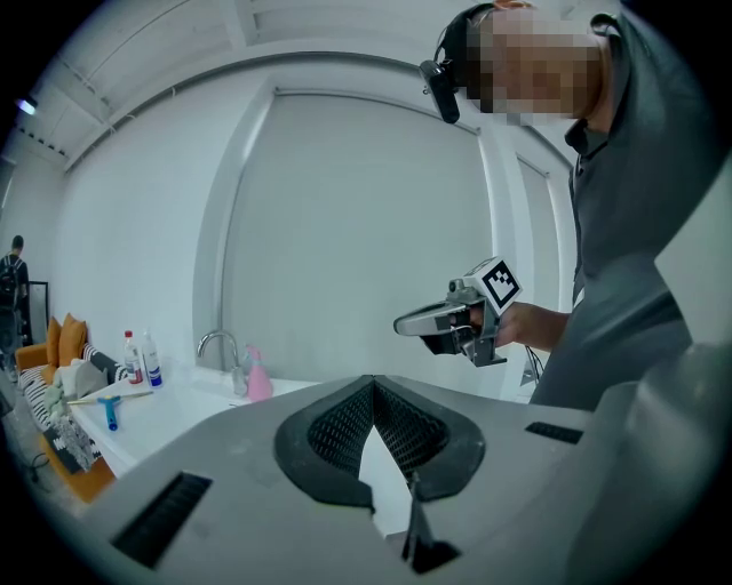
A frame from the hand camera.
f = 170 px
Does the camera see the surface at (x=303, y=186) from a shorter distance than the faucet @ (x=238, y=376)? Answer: No
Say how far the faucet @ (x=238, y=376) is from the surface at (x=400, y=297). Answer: 749 millimeters
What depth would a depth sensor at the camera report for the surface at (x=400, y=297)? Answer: 850 millimeters
